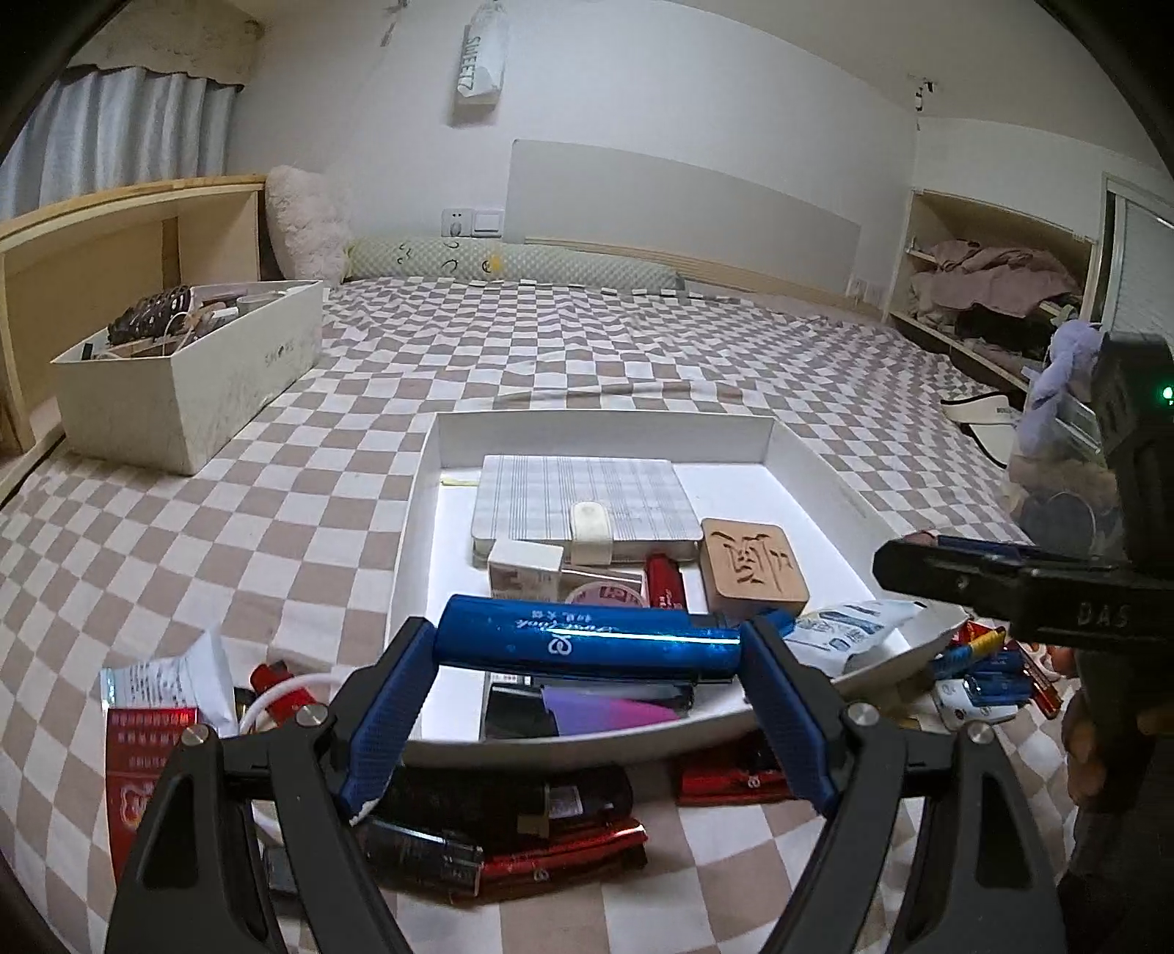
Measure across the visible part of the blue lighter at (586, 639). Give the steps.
Actual size ≈ 1.9 cm
Endpoints: (584, 677), (589, 605)
Size in the image = √((589 − 584)² + (677 − 605)²) = 72 px
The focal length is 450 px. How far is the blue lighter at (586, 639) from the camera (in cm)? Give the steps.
Distance = focal length × actual size / size in the image = 450 × 1.9 / 72 = 11.9 cm
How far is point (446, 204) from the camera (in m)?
1.00
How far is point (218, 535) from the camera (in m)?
0.25
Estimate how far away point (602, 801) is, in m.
0.15
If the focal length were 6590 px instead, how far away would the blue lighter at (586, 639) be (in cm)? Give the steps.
Distance = focal length × actual size / size in the image = 6590 × 1.9 / 72 = 173.9 cm
